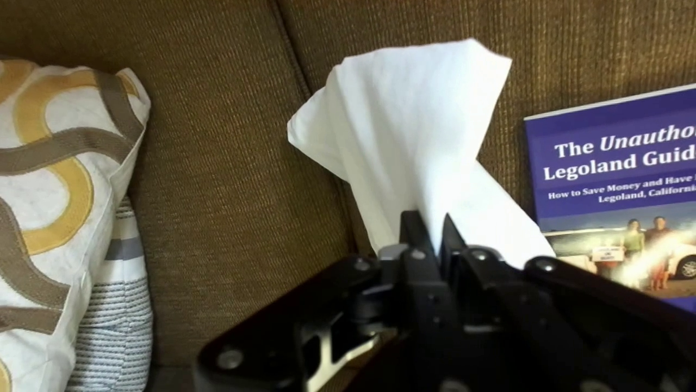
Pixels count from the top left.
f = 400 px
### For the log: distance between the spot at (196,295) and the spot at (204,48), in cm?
Roughly 29.6 centimetres.

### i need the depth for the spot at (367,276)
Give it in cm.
The spot at (367,276) sits about 11.5 centimetres away.

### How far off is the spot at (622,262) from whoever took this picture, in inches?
About 12.9 inches.

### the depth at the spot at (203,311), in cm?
Roughly 50.4 centimetres.

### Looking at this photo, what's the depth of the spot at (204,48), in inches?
Roughly 14.0 inches from the viewpoint.

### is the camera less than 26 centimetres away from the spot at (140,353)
no

